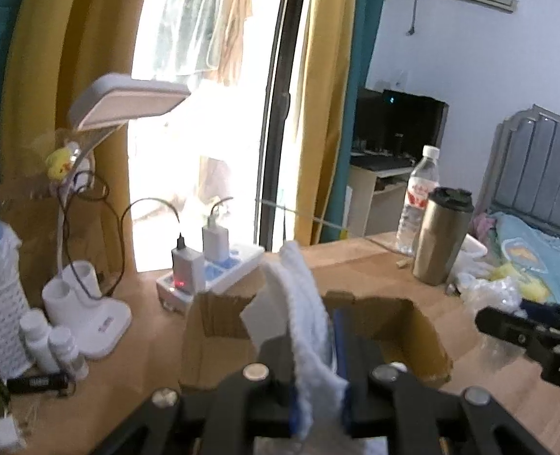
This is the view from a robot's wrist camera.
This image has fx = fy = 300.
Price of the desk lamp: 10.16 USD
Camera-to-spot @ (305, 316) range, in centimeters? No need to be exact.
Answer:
around 10 cm
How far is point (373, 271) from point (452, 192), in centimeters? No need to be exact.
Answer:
around 20 cm
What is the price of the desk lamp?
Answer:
The desk lamp's price is 10.16 USD.
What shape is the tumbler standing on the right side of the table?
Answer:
Roughly cylindrical
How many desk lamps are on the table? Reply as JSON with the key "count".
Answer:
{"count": 1}
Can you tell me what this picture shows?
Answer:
A robot's black grippers hold a white cloth-like item over an open cardboard box on a wooden table, with a lamp, a power strip, a bottle and a tumbler around it and a bright curtained window behind.
